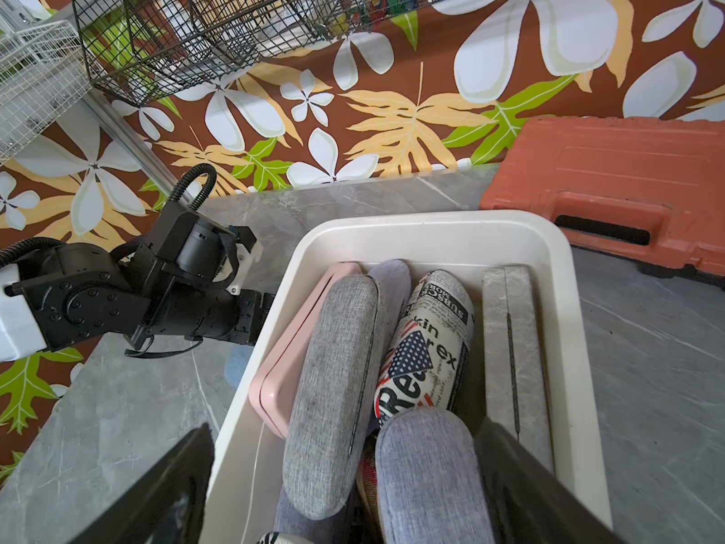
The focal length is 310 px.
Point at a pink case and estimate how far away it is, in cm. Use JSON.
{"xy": [280, 372], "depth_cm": 23.4}
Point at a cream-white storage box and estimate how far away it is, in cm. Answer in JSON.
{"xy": [421, 224], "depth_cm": 27.2}
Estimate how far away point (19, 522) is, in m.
0.468
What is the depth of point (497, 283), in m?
0.243
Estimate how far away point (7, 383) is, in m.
0.567
